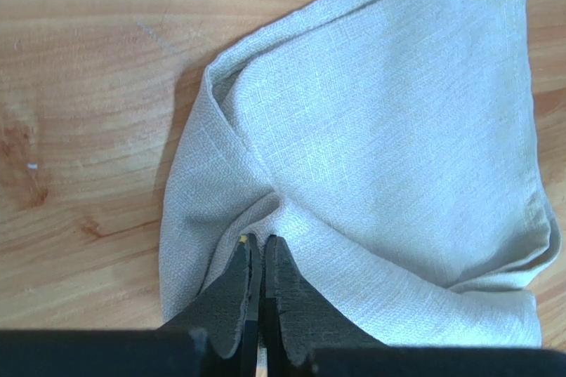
The cloth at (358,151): nearer than 3 cm to the end effector's fingertips? Answer in JSON.
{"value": false}
